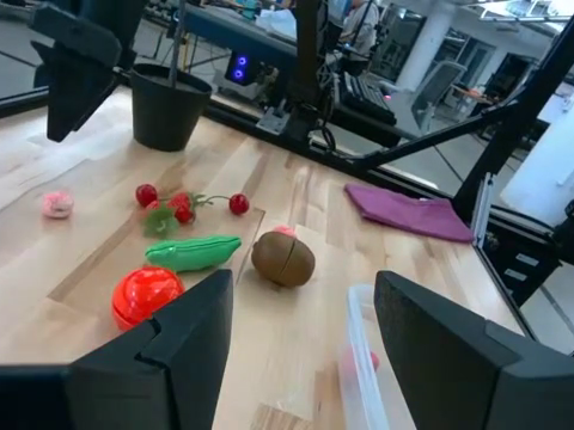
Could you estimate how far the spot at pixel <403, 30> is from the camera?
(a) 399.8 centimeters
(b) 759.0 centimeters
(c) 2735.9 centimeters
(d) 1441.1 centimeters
(a) 399.8 centimeters
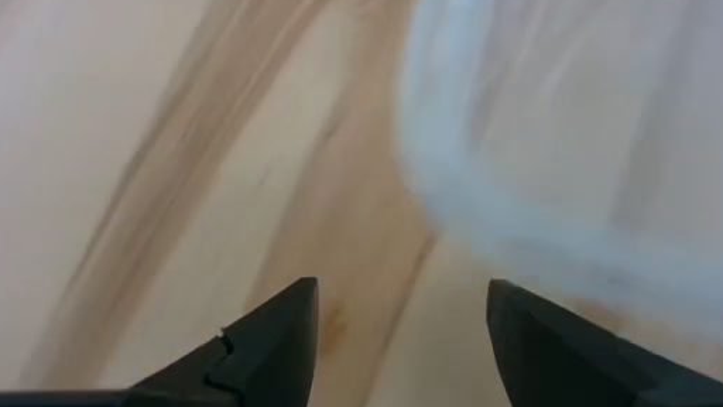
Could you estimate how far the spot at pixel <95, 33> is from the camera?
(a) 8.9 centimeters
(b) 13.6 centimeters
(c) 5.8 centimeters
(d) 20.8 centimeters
(b) 13.6 centimeters
